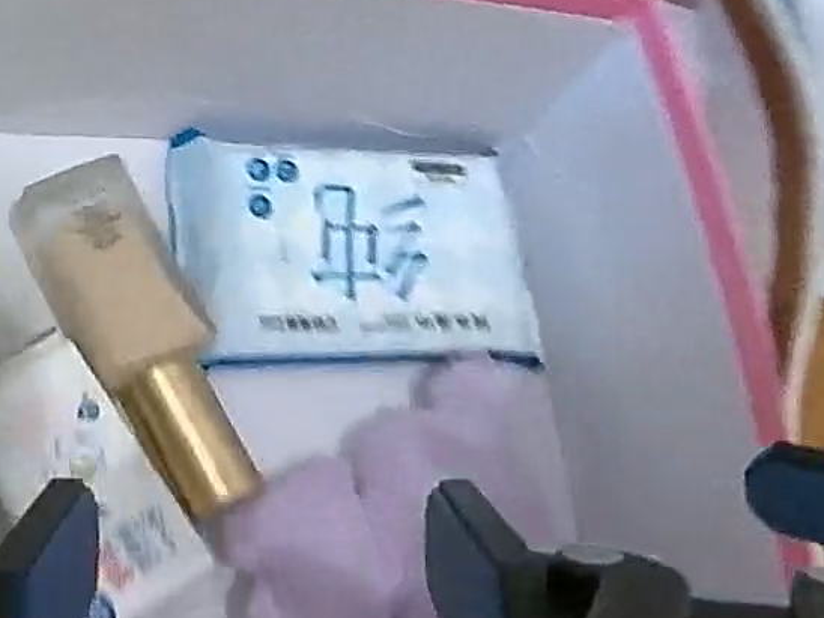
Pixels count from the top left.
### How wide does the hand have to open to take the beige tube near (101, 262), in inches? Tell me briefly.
1.3 inches or so.

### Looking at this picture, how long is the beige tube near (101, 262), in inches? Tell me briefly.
Approximately 4.3 inches.

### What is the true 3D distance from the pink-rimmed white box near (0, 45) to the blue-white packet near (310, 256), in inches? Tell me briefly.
Roughly 4.7 inches in a straight line.

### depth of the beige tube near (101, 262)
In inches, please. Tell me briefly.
12.6 inches from the camera.

